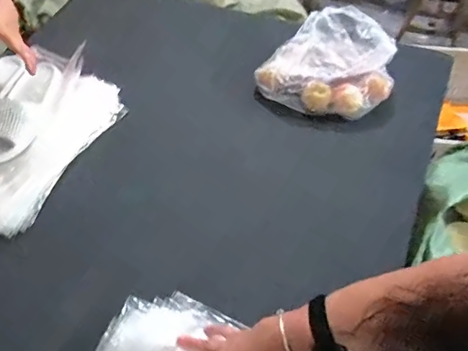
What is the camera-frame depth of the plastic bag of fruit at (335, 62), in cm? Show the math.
Edge pixels: (254, 78), (393, 79)
Physical span parallel to the image plane ≈ 28.5 cm
Apparent span = √((393 - 254)² + (79 - 78)²) = 139 px
Focal length ≈ 430 px
Depth = focal length × physical span / apparent span = 430 × 28.5 / 139 = 88.2 cm
